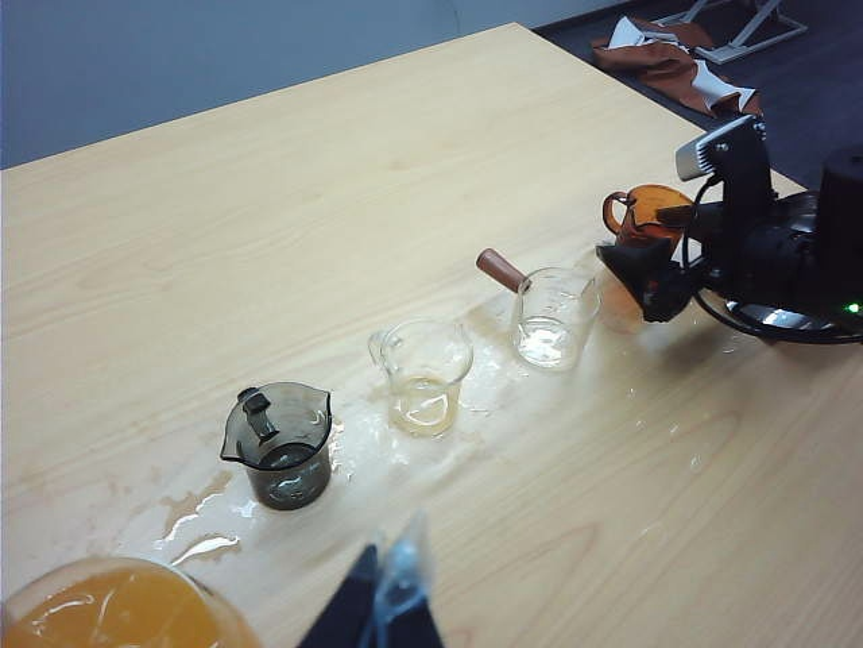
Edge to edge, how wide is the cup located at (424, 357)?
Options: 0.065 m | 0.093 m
0.065 m

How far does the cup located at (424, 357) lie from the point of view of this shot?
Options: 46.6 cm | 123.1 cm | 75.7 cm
46.6 cm

